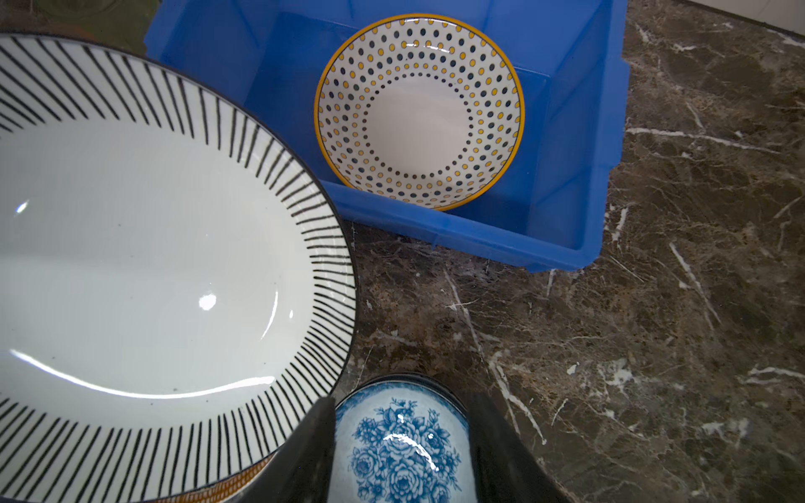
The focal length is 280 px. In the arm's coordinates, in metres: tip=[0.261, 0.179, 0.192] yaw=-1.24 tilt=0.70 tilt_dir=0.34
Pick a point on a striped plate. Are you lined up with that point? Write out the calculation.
Striped plate: at (177, 269)
Going straight down, the gripper lands at: (401, 351)
Gap right in the picture ≈ -0.119 m
Gap up in the picture ≈ 0.051 m
Picture right, in the arm's axes = (cos(yaw), sin(yaw)) = (cos(-1.24), sin(-1.24)) = (0.325, -0.946)
Picture up, in the arm's axes = (-sin(yaw), cos(yaw)) = (0.946, 0.325)
Move = gap right × picture right + gap up × picture up = -0.119 × (0.325, -0.946) + 0.051 × (0.946, 0.325) = (0.010, 0.129) m
Goal = tip + move = (0.261, 0.179) + (0.010, 0.129) = (0.271, 0.308) m
Distance to move = √(0.010² + 0.129²) = 0.129 m
Lined up (within 0.02 m)? 0.129 ≥ 0.02, so no
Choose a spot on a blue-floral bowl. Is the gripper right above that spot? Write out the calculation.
Blue-floral bowl: at (401, 460)
Going straight down, the gripper lands at: (401, 351)
Gap right in the picture ≈ 0.000 m
Gap up in the picture ≈ -0.070 m
Picture right, in the arm's axes = (cos(yaw), sin(yaw)) = (cos(-1.24), sin(-1.24)) = (0.325, -0.946)
Picture up, in the arm's axes = (-sin(yaw), cos(yaw)) = (0.946, 0.325)
Move = gap right × picture right + gap up × picture up = 0.000 × (0.325, -0.946) + (-0.070) × (0.946, 0.325) = (-0.066, -0.023) m
Goal = tip + move = (0.261, 0.179) + (-0.066, -0.023) = (0.195, 0.156) m
Distance to move = √((-0.066)² + (-0.023)²) = 0.070 m
Lined up (within 0.02 m)? 0.070 ≥ 0.02, so no
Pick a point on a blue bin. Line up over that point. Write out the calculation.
Blue bin: at (255, 47)
Going straight down, the gripper lands at: (401, 351)
Gap right in the picture ≈ -0.162 m
Gap up in the picture ≈ 0.304 m
Picture right, in the arm's axes = (cos(yaw), sin(yaw)) = (cos(-1.24), sin(-1.24)) = (0.325, -0.946)
Picture up, in the arm's axes = (-sin(yaw), cos(yaw)) = (0.946, 0.325)
Move = gap right × picture right + gap up × picture up = -0.162 × (0.325, -0.946) + 0.304 × (0.946, 0.325) = (0.235, 0.252) m
Goal = tip + move = (0.261, 0.179) + (0.235, 0.252) = (0.496, 0.431) m
Distance to move = √(0.235² + 0.252²) = 0.345 m
Lined up already (within 0.02 m)? 0.345 ≥ 0.02, so no
